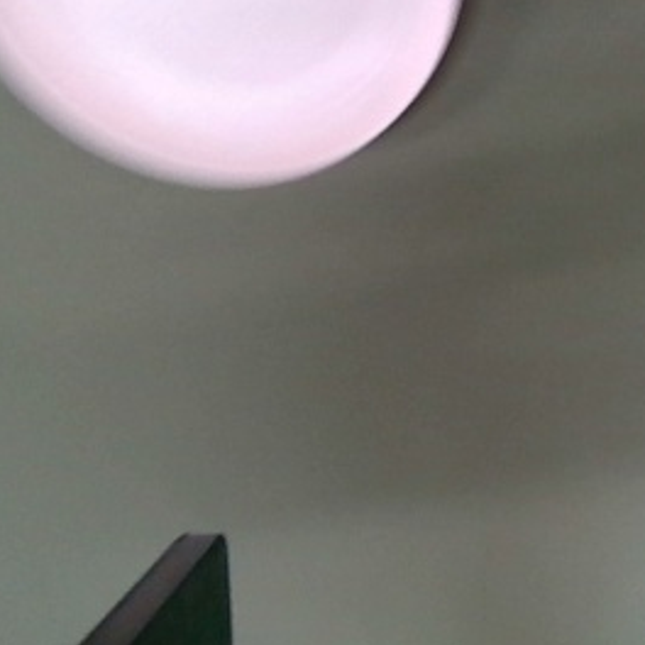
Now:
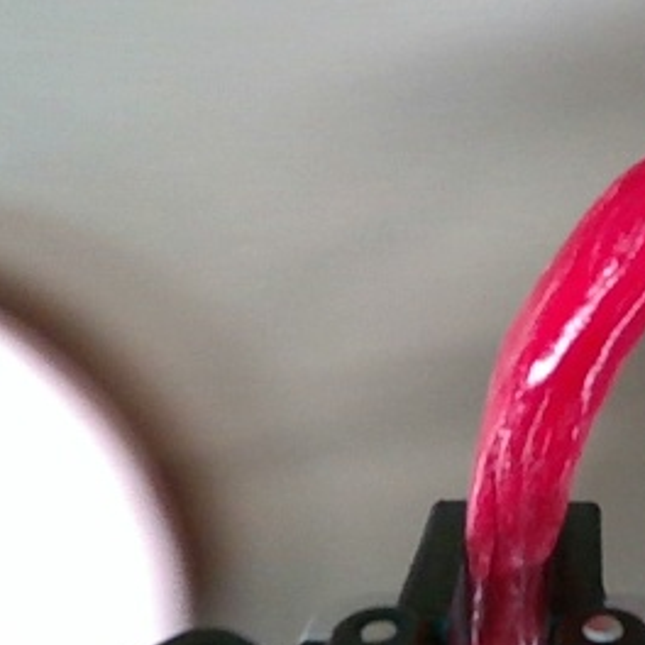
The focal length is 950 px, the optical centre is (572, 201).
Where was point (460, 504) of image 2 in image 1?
on the gripper
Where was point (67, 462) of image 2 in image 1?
out of view
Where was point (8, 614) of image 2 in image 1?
out of view
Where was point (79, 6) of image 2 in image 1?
out of view
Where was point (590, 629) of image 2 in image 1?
on the gripper
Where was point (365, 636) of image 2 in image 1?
on the gripper
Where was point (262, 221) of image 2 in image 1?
out of view
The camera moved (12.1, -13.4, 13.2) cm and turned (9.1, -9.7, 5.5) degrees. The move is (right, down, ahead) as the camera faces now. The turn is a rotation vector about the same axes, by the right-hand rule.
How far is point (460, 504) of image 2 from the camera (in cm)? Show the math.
In image 1: it moves with the camera, so can't triangulate
Depth by eye: about 16.1 cm
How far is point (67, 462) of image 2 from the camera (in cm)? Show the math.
In image 1: out of view, so can't triangulate
Depth by eye: about 25.8 cm
